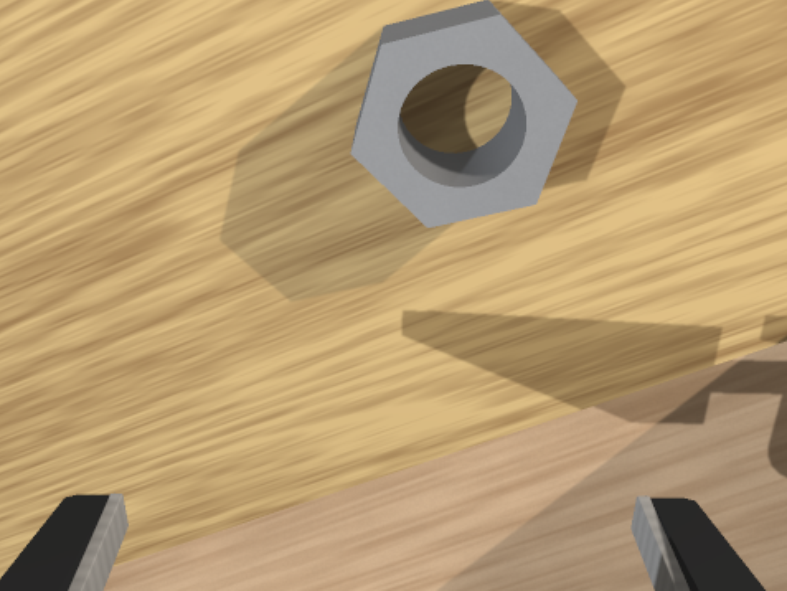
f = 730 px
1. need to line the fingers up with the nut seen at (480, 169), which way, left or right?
Right
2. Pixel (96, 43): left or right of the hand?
Left
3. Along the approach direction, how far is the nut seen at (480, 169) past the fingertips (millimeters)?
Approximately 57 mm
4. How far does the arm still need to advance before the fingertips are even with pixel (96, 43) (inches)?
Approximately 2.8 in
